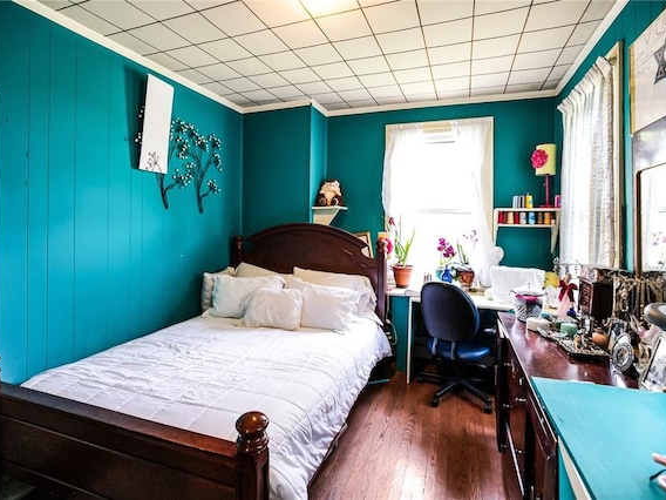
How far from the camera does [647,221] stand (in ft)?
5.33

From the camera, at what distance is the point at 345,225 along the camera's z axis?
12.6 ft

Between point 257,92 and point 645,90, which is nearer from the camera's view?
point 645,90

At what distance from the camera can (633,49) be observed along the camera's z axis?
171cm

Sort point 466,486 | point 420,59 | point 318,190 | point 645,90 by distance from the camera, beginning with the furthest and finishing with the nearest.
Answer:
point 318,190 > point 420,59 > point 466,486 > point 645,90

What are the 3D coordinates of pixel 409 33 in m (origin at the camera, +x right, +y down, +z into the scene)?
(0.48, -1.36, 2.21)

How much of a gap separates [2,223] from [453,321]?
284 cm

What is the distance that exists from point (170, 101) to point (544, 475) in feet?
10.4

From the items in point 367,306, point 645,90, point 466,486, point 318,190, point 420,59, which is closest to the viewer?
point 645,90

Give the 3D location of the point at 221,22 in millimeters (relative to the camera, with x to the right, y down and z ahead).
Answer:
(-677, -1370, 2126)

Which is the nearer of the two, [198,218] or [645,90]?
[645,90]

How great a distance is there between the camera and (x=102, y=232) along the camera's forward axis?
2347 mm

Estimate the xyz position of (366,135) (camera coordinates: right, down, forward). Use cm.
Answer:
(35, -121, 374)

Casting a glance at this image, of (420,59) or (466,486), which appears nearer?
(466,486)

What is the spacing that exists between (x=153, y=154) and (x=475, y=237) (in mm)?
2910

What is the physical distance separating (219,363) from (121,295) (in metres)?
1.04

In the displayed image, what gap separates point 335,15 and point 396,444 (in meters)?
2.63

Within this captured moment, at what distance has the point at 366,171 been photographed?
3.75 m

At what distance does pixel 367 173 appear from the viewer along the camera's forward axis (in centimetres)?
375

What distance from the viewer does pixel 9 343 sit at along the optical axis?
1851 millimetres

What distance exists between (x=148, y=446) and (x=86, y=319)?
4.57 ft

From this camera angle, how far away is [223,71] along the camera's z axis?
111 inches

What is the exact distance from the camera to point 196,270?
3228 millimetres
